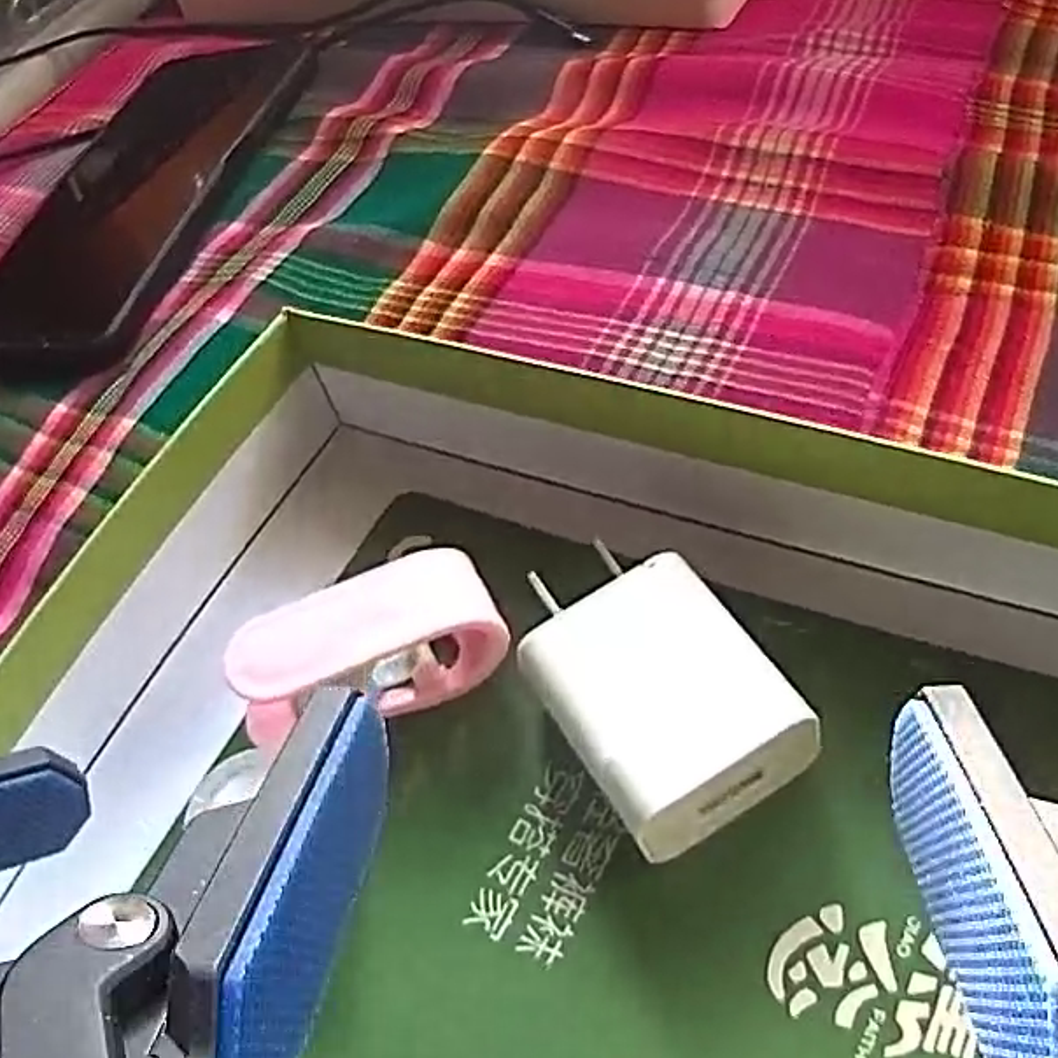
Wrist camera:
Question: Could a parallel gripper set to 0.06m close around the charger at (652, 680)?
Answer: yes

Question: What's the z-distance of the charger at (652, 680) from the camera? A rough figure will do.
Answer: 0.16m or so.

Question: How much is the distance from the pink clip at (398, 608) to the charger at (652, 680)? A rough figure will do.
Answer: It comes to 0.05m.

